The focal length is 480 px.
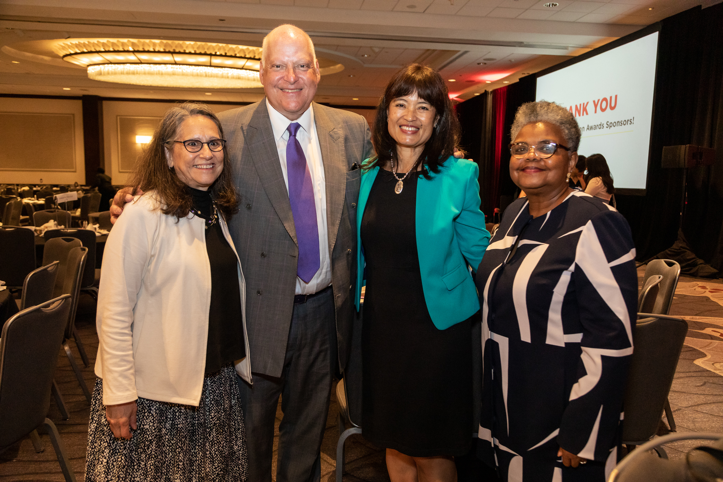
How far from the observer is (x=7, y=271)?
4.44 metres

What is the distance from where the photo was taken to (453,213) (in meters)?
1.68

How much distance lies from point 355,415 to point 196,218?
3.24ft

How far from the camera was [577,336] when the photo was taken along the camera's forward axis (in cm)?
134

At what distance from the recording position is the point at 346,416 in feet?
6.40

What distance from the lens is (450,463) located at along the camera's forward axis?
71.2 inches

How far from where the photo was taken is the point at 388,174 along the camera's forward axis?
1.84 metres

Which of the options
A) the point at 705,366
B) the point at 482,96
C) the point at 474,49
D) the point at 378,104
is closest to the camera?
the point at 378,104

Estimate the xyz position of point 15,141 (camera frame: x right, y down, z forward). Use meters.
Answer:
(-11.44, -3.27, 15.77)

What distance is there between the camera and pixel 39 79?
13.4 metres

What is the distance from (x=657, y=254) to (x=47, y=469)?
29.0ft

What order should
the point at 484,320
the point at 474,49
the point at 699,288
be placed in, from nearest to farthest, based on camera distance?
the point at 484,320
the point at 699,288
the point at 474,49

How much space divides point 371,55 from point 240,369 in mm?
10115

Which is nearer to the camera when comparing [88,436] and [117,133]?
[88,436]

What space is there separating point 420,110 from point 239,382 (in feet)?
4.00

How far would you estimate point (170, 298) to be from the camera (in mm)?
1533

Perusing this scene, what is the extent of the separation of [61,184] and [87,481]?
17.6 metres

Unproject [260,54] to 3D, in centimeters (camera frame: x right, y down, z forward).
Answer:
(-239, -439, 1125)

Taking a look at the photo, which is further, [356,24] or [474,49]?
[474,49]

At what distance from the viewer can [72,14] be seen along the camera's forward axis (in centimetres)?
740

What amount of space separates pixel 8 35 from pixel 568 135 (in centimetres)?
1127

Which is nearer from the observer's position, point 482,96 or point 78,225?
point 78,225

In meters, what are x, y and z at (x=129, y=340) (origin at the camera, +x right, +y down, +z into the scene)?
(-0.73, 0.31, 1.50)
